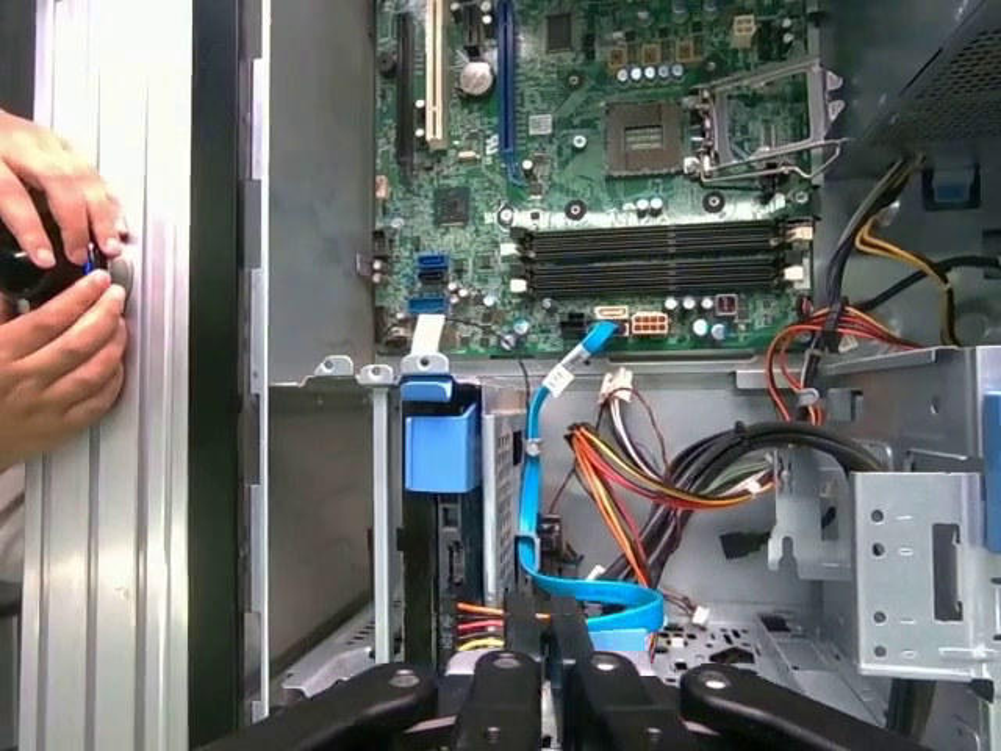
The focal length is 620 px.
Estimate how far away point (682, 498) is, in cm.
27.4
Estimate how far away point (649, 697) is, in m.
0.099
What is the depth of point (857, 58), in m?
0.282
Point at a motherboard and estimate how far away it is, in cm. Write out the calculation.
Location: (596, 160)
Edge pixels: (376, 178), (810, 178)
Span in the image = 810 - 376 = 434 px
True span ≈ 24.2 cm
Distance = focal length * true span / span in the image = 620 * 24.2 / 434 = 34.6 cm
